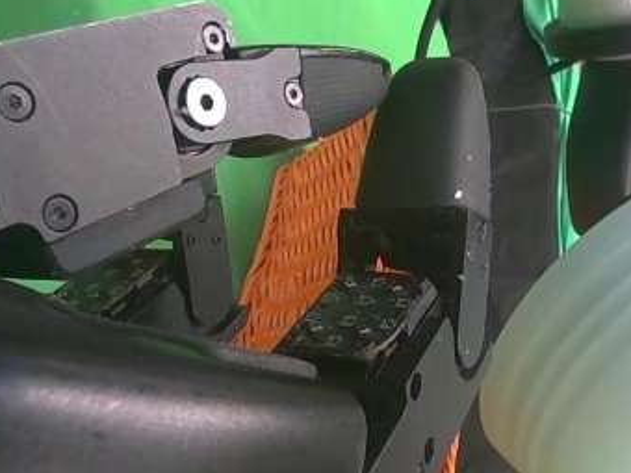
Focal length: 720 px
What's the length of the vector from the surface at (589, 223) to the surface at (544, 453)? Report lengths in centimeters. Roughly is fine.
10 centimeters
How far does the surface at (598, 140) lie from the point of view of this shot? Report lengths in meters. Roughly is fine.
0.29 meters
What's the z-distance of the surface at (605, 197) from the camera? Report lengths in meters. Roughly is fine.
0.30 meters
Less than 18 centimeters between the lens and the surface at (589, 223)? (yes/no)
no
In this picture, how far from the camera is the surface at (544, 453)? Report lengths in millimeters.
292 millimeters
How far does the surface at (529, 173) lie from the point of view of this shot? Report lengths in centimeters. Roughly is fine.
109 centimeters
